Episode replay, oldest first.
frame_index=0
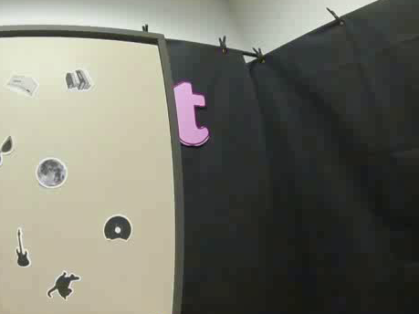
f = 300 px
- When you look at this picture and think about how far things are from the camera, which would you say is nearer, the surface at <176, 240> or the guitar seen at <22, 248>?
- the guitar seen at <22, 248>
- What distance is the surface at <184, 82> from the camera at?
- about 46.2 inches
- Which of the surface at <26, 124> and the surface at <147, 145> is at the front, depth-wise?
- the surface at <26, 124>
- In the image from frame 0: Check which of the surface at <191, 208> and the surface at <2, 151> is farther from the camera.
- the surface at <191, 208>
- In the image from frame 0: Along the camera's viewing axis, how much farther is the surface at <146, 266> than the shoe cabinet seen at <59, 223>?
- about 2.1 inches
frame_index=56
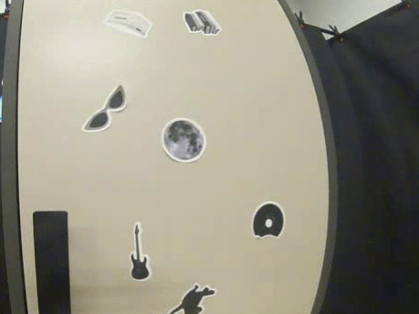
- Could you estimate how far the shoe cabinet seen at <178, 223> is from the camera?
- about 10.5 inches
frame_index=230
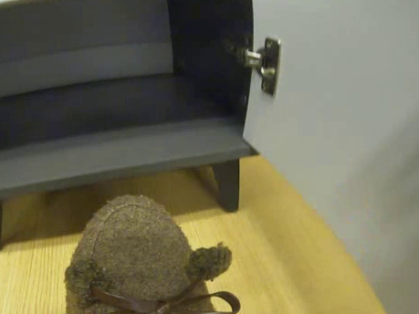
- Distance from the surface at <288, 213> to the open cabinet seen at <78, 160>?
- about 11.3 inches
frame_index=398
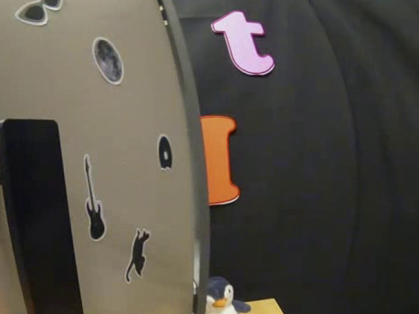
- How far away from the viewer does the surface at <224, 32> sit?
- about 35.6 inches
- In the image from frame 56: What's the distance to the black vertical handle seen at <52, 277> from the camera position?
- about 8.5 inches
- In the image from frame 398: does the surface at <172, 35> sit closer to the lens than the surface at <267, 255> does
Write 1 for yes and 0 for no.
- 1
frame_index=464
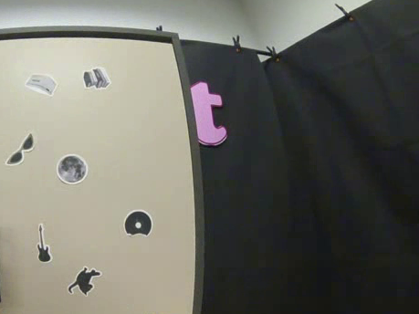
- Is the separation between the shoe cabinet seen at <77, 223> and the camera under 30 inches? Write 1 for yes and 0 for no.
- 1
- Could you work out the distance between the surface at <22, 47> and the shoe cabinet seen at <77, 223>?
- about 13.1 inches
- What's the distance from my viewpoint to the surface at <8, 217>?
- about 12.4 inches
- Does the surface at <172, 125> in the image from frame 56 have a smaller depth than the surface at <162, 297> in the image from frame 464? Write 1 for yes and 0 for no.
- 1
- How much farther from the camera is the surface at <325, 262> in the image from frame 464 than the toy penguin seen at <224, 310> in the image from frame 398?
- 15.0 inches
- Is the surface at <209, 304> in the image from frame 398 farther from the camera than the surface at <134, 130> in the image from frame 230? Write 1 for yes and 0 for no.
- 1
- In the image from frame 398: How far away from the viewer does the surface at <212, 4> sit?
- about 35.6 inches
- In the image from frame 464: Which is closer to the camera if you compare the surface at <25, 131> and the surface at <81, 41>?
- the surface at <25, 131>
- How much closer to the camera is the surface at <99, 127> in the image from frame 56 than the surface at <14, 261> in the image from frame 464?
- 2.1 inches
